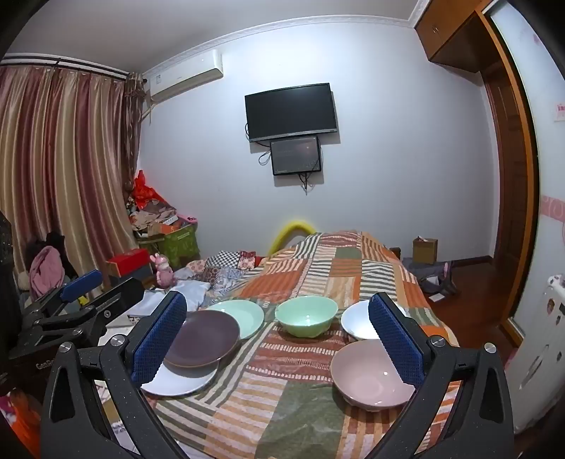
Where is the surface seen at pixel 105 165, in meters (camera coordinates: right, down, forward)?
(-1.559, -0.630, 1.465)

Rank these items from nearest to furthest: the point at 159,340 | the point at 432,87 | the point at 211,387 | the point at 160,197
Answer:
the point at 159,340, the point at 211,387, the point at 432,87, the point at 160,197

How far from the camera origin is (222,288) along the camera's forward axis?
3.961 ft

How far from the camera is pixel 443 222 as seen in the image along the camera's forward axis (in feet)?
5.121

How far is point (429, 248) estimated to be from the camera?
1.351 meters

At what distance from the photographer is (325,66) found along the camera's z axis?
1.439 meters

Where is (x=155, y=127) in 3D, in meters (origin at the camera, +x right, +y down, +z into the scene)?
(-1.324, -1.175, 1.919)

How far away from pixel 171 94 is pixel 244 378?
2.530 meters

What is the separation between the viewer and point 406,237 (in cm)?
168.2

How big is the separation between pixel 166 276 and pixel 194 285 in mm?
225

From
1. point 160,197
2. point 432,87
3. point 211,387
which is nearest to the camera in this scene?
point 211,387

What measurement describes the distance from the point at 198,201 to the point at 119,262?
112.2cm

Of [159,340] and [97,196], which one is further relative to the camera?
[97,196]

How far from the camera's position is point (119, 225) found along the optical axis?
1591 mm

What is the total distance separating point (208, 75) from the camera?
1594mm

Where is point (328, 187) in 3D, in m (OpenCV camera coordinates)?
(0.435, -0.390, 1.732)

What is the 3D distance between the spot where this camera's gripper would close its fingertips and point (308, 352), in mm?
323

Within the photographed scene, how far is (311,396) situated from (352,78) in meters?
2.041

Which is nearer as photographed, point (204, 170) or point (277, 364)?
point (277, 364)

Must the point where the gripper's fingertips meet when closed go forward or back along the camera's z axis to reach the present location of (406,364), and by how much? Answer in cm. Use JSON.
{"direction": "back", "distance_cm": 5.8}

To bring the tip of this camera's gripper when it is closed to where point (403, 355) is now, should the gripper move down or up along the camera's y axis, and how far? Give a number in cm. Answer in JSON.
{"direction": "down", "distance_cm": 1.9}

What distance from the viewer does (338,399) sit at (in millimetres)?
258

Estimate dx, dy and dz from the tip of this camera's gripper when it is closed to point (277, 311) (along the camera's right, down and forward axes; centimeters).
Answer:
(0.1, 14.2, 35.9)

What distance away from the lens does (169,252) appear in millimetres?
1664

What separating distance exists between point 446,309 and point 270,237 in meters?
1.595

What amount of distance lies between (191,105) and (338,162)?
4.981ft

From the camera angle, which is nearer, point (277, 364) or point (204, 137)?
point (277, 364)
